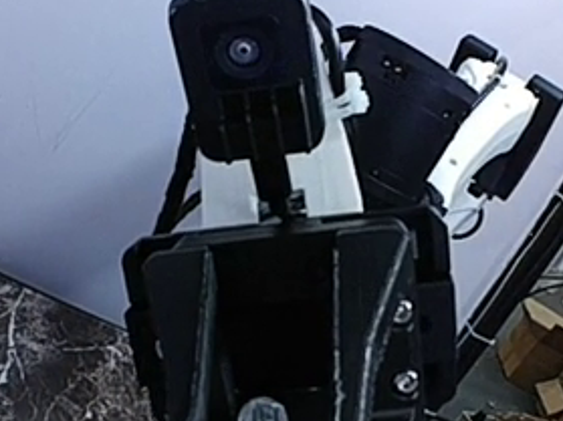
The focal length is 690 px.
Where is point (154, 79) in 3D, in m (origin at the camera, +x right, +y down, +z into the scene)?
(-0.135, -0.140, 0.723)

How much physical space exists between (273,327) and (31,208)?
623 mm

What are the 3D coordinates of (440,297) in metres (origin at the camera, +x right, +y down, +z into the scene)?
(0.051, 0.028, 0.218)

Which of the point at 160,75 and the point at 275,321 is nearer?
the point at 275,321

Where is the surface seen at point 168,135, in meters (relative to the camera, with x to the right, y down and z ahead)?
(-0.123, -0.082, 0.746)

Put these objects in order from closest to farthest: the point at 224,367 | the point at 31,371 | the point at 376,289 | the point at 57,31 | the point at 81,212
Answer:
the point at 376,289
the point at 224,367
the point at 31,371
the point at 57,31
the point at 81,212

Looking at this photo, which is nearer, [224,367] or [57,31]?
[224,367]

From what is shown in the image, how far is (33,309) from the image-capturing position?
0.69 m

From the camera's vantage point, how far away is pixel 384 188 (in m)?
0.28

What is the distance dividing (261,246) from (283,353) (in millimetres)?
37

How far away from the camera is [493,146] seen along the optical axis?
0.45 metres

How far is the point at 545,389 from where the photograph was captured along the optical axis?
3.40m

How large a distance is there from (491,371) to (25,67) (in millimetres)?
3293

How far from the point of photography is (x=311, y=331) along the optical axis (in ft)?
0.69

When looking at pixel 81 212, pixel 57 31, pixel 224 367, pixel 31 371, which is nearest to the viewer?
pixel 224 367

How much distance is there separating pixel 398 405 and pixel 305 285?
0.147 ft

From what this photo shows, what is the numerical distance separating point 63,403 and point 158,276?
45.2 centimetres

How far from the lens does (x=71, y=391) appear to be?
605 mm

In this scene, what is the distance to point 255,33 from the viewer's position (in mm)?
179

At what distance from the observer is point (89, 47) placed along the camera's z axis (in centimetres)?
70.4

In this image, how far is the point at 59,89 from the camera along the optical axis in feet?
2.35

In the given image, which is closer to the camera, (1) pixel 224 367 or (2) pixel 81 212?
(1) pixel 224 367

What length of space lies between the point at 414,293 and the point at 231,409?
63mm
